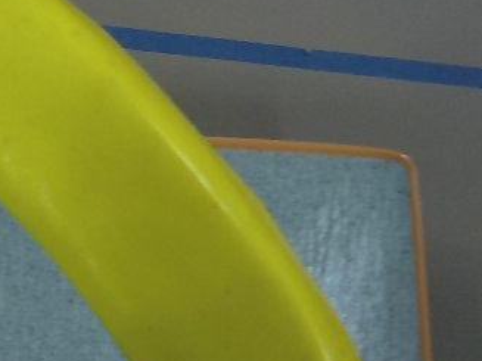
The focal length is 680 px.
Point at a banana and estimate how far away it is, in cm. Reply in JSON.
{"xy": [12, 78], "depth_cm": 12.2}
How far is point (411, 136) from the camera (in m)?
0.322
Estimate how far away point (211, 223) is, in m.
0.122
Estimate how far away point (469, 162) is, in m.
0.323
